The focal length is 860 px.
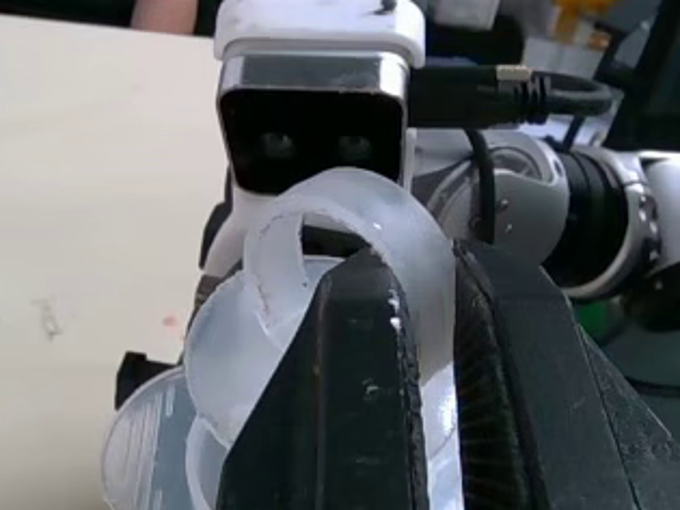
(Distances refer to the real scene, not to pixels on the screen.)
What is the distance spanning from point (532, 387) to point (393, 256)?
37 mm

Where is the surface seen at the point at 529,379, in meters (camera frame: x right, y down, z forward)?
(0.016, 0.010, 0.071)

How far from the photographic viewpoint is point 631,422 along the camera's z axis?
6.8 cm

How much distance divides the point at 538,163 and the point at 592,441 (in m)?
0.25

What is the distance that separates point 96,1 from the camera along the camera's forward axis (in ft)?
3.26

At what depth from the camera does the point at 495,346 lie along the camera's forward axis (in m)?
0.07

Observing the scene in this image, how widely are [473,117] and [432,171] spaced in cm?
3.7

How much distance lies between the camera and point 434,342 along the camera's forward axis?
4.10 inches

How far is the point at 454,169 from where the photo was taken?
285 mm

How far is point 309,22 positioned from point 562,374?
141 millimetres

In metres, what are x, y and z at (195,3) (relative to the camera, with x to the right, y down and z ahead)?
(-0.176, -0.304, 1.016)

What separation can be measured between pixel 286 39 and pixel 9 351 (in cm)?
23.6

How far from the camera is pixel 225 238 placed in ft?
0.77

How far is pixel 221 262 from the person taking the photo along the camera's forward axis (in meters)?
0.24

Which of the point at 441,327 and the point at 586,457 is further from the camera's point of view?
the point at 441,327

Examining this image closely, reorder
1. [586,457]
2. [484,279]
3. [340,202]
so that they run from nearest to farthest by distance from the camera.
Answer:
[586,457]
[484,279]
[340,202]

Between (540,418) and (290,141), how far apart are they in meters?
0.14

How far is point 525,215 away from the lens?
304mm

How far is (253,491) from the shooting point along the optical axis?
2.56 inches

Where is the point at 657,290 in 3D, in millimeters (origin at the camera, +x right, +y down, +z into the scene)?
(132, 15, 356)

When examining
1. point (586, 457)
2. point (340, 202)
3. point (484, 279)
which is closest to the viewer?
point (586, 457)

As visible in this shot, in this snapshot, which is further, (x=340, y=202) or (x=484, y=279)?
(x=340, y=202)
